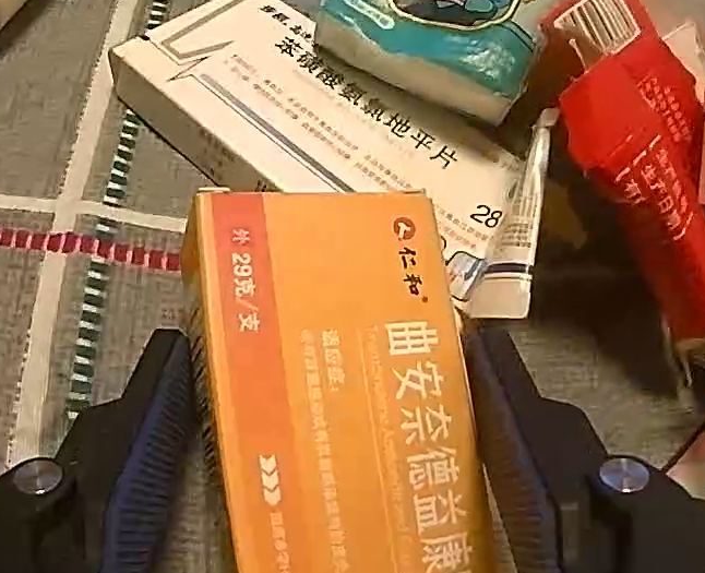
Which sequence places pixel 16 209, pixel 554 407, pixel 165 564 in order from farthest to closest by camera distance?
pixel 16 209, pixel 165 564, pixel 554 407

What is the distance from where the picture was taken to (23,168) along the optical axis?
0.486ft

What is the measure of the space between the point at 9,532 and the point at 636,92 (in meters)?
0.127

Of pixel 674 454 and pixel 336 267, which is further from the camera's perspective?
pixel 674 454

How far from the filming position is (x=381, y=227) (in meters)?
0.120

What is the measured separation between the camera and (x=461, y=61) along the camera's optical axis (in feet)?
0.500

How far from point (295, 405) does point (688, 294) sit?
89mm

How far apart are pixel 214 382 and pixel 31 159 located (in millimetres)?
89

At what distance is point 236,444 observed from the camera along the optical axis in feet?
0.320

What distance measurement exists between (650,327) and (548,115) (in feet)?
0.217

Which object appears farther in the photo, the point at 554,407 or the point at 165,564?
the point at 165,564

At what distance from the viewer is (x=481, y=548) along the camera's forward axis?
10.4 centimetres

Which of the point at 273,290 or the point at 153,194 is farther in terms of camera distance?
the point at 153,194

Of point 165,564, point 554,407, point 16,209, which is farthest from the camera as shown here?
point 16,209

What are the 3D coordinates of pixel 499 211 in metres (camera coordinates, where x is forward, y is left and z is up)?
(0.159, -0.036, 0.018)

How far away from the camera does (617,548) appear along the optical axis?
0.072 meters

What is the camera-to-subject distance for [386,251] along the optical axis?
0.119 metres

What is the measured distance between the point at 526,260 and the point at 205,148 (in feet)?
0.259

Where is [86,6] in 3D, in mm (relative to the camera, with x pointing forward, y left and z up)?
(178, 81, 82)

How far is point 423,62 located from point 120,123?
7.9cm

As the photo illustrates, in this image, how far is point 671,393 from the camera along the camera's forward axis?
0.536ft

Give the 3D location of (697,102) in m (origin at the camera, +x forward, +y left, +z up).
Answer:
(0.161, -0.095, 0.047)

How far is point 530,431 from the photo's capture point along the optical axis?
92mm
